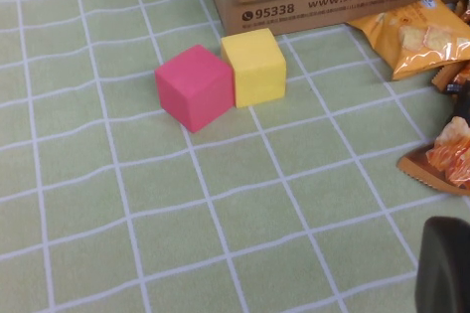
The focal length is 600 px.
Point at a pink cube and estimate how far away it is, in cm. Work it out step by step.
Location: (196, 82)
Edge pixels: (176, 57), (216, 117)
Size in the image = √((216 - 176)² + (117 - 57)²) = 72 px
True size ≈ 5.0 cm
Depth = focal length × true size / size in the image = 600 × 5.0 / 72 = 41.7 cm
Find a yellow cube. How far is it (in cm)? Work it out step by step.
Location: (252, 53)
Edge pixels: (247, 32), (264, 102)
Size in the image = √((264 - 247)² + (102 - 32)²) = 72 px
True size ≈ 5.0 cm
Depth = focal length × true size / size in the image = 600 × 5.0 / 72 = 41.7 cm
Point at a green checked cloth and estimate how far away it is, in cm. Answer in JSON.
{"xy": [77, 217], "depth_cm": 36.5}
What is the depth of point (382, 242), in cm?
34.8
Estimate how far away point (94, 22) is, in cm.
49.6
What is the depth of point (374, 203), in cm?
36.7
